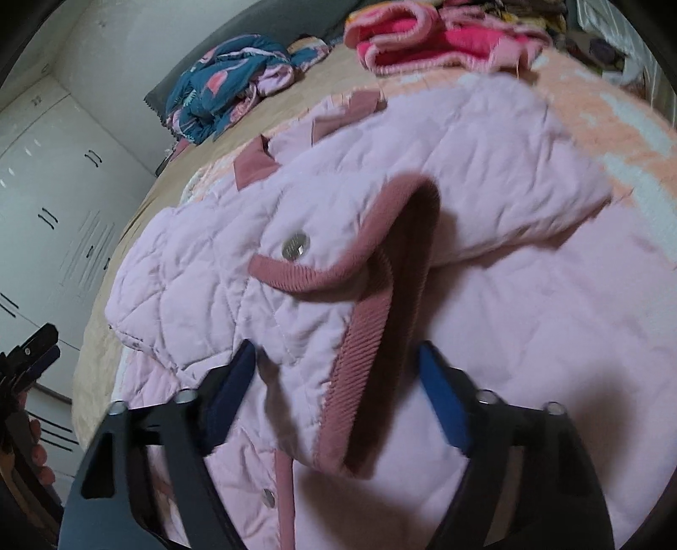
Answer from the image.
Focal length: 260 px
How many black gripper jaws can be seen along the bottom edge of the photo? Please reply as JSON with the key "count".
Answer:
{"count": 2}
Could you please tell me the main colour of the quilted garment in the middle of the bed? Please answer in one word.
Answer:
Pink
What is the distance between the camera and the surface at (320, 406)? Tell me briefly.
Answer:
Close to 9.6 centimetres.
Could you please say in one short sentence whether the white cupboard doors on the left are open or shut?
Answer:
The white cupboard doors are shut.
